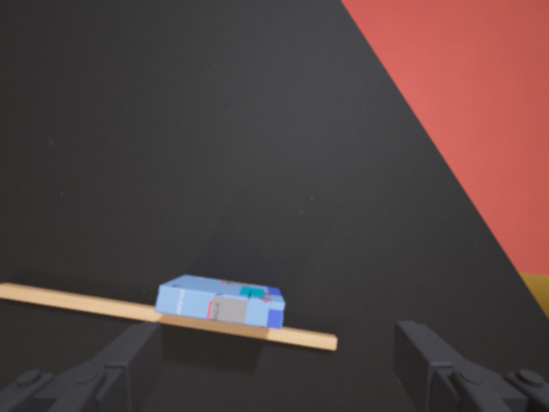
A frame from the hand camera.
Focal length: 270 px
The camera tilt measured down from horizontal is 81°.
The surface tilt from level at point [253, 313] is 0°.
